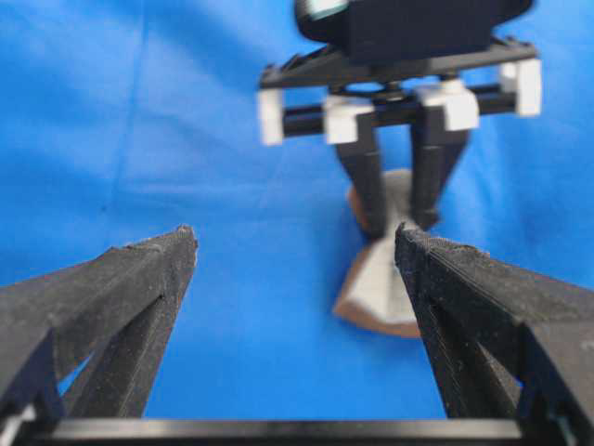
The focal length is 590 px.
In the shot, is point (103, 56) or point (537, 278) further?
point (103, 56)

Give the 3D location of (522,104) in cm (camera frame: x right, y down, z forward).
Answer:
(11.0, -5.3, 27.5)

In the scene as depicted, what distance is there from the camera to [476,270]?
0.12m

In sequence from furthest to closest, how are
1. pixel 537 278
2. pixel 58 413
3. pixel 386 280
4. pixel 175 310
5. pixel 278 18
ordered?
pixel 278 18 > pixel 386 280 > pixel 175 310 > pixel 537 278 > pixel 58 413

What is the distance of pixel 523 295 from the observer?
4.09 inches

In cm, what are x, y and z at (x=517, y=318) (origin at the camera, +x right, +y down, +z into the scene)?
(3.6, 1.6, 9.3)

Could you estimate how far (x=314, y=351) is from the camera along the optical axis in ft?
1.15

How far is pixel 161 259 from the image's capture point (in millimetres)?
137

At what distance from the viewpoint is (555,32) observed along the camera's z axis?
16.82 inches

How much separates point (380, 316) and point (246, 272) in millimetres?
96

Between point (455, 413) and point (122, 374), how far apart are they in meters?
0.07

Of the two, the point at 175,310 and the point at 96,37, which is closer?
the point at 175,310

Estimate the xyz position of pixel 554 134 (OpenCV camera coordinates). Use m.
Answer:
(0.179, -0.057, 0.393)

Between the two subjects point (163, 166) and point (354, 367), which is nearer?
point (354, 367)

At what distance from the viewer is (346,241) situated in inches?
14.96

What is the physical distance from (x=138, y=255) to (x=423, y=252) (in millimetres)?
66

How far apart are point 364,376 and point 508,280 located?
0.24 meters

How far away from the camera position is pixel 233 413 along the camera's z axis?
0.34 metres

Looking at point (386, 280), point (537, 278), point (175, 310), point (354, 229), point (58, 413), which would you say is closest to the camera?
point (58, 413)

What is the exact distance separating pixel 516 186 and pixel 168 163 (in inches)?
9.33

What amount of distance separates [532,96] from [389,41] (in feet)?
0.30

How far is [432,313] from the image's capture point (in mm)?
139

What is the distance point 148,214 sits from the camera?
1.330 feet
